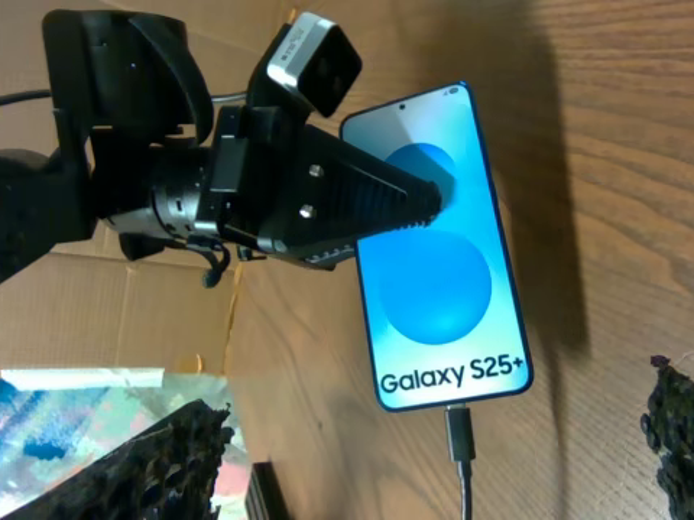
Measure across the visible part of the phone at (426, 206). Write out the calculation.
Physical size ≈ 15.0 cm
Endpoints: (409, 97), (457, 401)
Size in the image = √((457 − 409)² + (401 − 97)²) = 308 px
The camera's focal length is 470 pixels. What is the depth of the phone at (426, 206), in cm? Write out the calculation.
Depth = focal length × physical size / size in the image = 470 × 15.0 / 308 = 22.9 cm
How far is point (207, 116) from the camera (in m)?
0.271
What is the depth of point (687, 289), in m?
0.181
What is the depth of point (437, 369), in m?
0.216
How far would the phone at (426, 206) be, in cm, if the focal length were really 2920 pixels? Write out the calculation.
Depth = focal length × physical size / size in the image = 2920 × 15.0 / 308 = 142.2 cm
